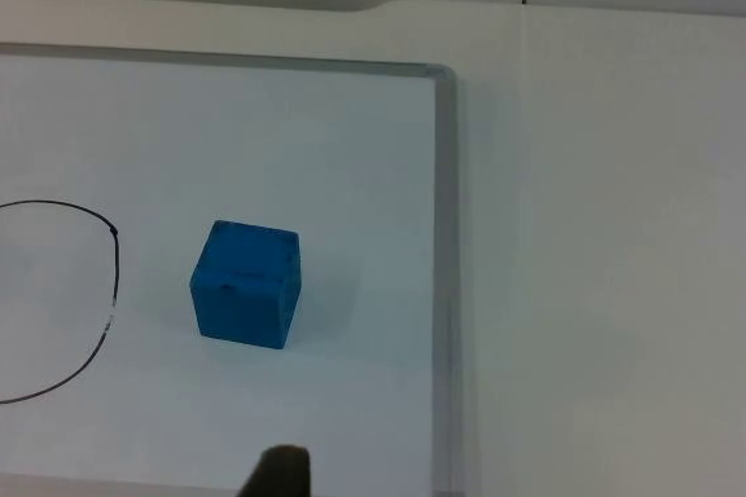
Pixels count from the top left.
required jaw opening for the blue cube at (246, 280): 2.4 in
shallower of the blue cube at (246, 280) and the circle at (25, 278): The blue cube
